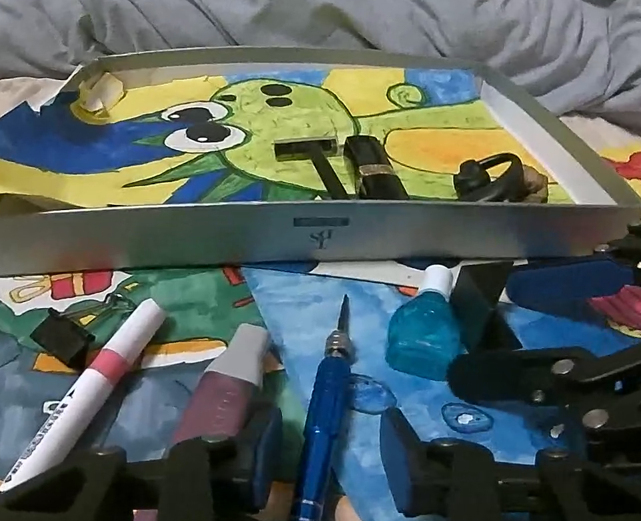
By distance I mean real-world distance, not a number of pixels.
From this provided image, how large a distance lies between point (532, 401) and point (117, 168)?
25.6 centimetres

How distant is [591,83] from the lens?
40.7 centimetres

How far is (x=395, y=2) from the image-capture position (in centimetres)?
40.9

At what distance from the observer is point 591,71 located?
408 mm

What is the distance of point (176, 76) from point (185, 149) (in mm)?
128

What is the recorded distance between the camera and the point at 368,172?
0.256 meters

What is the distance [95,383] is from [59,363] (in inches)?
1.21

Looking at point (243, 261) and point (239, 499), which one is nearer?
point (239, 499)

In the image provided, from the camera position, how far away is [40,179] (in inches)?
9.17

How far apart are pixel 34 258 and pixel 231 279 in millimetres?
95

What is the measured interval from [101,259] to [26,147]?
98mm

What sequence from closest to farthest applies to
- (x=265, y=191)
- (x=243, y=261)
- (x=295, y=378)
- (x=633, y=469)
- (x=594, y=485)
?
1. (x=594, y=485)
2. (x=633, y=469)
3. (x=295, y=378)
4. (x=243, y=261)
5. (x=265, y=191)

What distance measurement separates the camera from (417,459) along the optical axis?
10.4 cm

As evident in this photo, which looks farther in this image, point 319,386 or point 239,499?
point 319,386

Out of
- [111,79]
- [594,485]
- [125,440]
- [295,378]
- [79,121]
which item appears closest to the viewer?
[594,485]

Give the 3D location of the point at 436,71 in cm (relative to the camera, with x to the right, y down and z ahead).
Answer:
(10.3, -17.2, 41.9)

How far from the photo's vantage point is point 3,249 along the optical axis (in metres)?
0.199

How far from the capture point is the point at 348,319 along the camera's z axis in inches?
8.04

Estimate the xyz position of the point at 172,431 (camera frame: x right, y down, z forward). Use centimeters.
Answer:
(-5.1, 5.7, 15.7)

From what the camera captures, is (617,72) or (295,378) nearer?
(295,378)

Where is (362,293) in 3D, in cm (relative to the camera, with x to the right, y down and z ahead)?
(1.8, 1.4, 21.7)

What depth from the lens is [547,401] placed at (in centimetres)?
13.5

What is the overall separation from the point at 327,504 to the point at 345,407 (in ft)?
0.124
